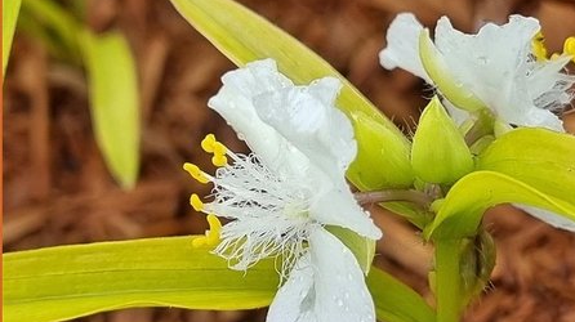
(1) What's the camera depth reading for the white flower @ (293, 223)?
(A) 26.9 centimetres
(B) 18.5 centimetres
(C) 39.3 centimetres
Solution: (B)
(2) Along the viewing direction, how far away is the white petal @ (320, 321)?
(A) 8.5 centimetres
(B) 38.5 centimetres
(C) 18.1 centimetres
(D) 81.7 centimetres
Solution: (C)
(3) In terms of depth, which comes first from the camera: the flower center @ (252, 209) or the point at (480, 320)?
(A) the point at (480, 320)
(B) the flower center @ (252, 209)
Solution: (B)
